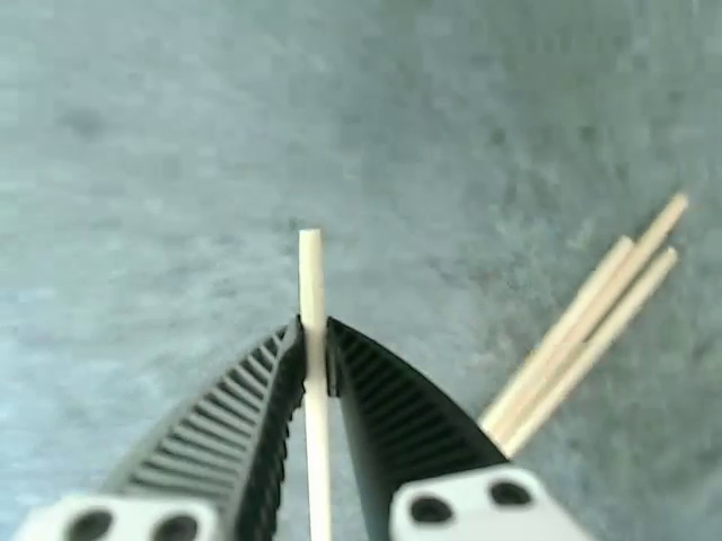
Question: I want the depth gap: how far behind the single stick at (310, 272) is point (32, 180)?
Answer: ~7.1 cm

Question: I want the depth gap: how far behind point (357, 371) is point (593, 296)?
Answer: ~8.2 cm

Question: I want the depth gap: how far behind point (227, 374) is point (470, 280)?
Answer: ~9.3 cm

